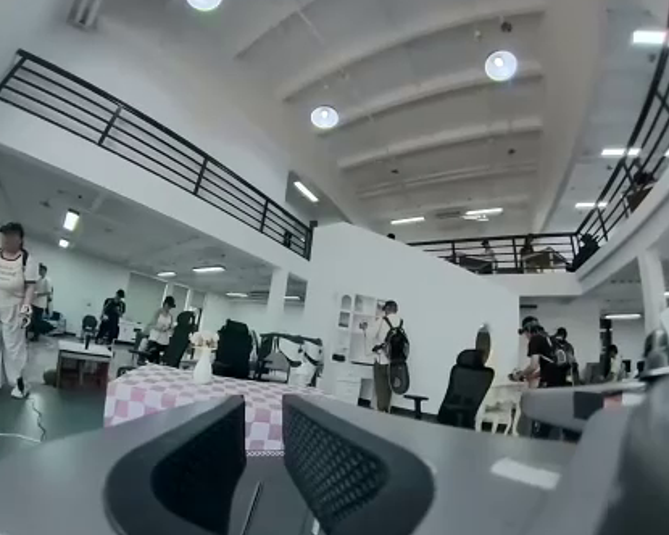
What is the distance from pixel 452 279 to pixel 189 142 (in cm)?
492.2

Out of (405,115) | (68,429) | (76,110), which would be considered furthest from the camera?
(405,115)

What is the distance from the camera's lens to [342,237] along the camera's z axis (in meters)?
5.30

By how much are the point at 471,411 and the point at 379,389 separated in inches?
71.28

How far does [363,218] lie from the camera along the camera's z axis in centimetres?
794.7

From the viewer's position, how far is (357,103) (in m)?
4.98

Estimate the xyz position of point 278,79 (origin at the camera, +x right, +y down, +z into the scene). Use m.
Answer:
(-0.958, -4.010, 4.387)

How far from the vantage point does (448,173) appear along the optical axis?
6.42 metres

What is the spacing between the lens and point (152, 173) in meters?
2.49

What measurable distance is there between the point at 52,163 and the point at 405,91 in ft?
19.61

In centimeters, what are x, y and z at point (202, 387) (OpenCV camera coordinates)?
(-65.1, 62.8, 103.2)

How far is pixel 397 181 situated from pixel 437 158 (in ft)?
4.30

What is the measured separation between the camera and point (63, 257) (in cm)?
358.5

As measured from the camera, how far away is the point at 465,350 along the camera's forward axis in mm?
2233

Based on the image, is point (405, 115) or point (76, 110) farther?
point (405, 115)

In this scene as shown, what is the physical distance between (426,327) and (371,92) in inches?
186.28

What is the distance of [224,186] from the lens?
379.4 centimetres

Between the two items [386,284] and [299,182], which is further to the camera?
[299,182]

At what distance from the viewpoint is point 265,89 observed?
179.24 inches

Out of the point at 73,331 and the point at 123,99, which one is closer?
the point at 123,99

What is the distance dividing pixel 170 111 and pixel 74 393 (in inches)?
163.28

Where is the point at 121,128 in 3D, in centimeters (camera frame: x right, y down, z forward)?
(-267.6, -197.5, 219.0)

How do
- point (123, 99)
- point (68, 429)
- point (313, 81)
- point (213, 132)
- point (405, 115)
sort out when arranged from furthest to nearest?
point (405, 115)
point (313, 81)
point (213, 132)
point (123, 99)
point (68, 429)
